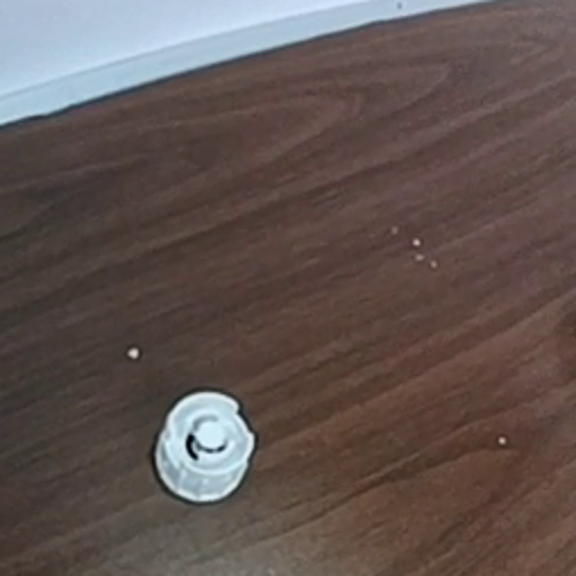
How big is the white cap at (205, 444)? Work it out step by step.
Physical size ≈ 3.9 cm
Edges: (179, 497), (229, 398)
Size in the image = √((229 - 179)² + (497 - 398)²) = 111 px
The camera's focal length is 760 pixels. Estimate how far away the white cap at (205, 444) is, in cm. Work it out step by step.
Depth = focal length × physical size / size in the image = 760 × 3.9 / 111 = 26.7 cm
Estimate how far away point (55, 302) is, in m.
0.301
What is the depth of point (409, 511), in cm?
27.7
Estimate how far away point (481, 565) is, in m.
0.269
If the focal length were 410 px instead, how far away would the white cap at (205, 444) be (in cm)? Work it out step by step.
Depth = focal length × physical size / size in the image = 410 × 3.9 / 111 = 14.4 cm
